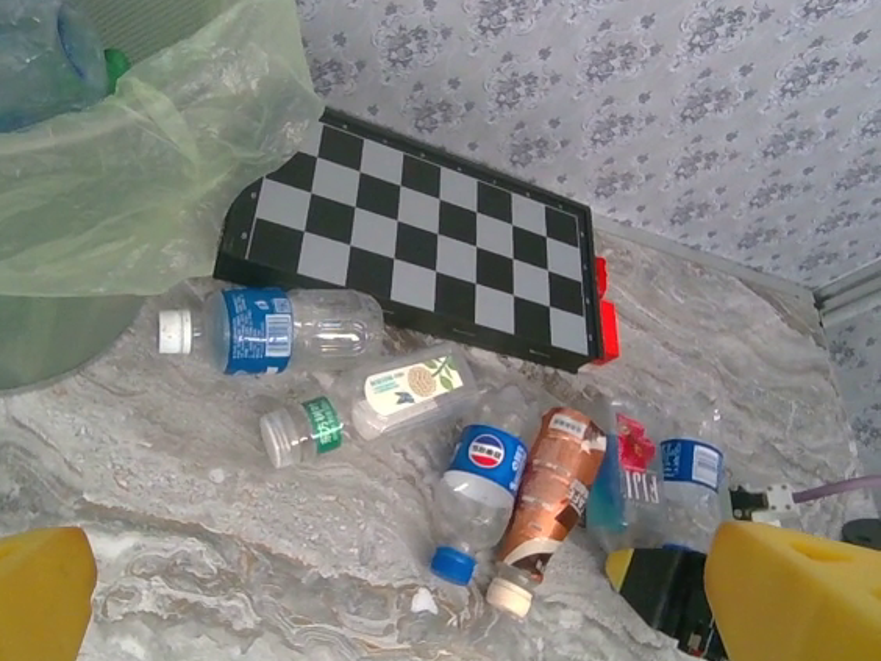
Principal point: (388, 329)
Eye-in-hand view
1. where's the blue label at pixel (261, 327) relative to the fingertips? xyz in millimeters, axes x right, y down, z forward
(-89, -36, 331)
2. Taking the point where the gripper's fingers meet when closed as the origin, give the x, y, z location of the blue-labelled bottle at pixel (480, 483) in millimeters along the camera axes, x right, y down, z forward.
(67, 80, 362)
